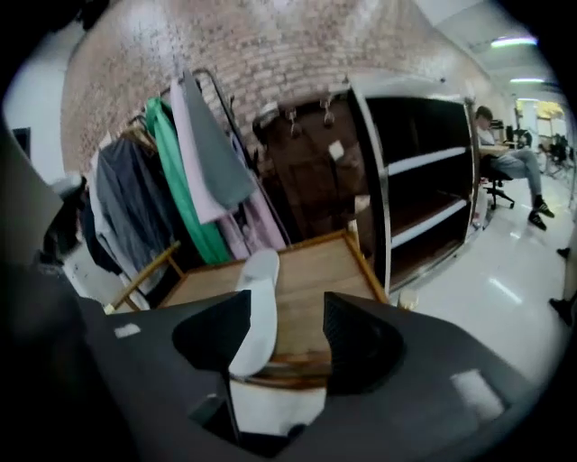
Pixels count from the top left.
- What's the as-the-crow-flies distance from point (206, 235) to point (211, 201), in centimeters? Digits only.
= 13
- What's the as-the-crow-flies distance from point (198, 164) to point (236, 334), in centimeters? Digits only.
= 41
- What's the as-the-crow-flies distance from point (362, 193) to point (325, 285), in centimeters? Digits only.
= 32
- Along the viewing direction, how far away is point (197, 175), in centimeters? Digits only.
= 32
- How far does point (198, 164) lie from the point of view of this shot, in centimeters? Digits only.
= 32
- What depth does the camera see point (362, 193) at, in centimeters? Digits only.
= 40
